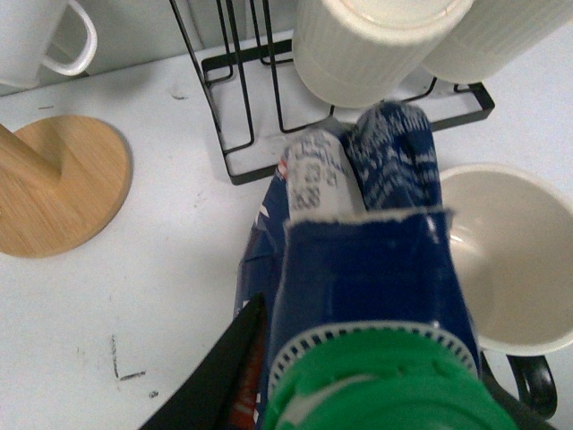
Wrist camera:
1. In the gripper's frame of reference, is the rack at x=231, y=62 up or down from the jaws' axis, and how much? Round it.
0.03 metres up
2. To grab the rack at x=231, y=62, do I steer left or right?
Left
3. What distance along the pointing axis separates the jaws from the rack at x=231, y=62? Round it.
0.27 metres
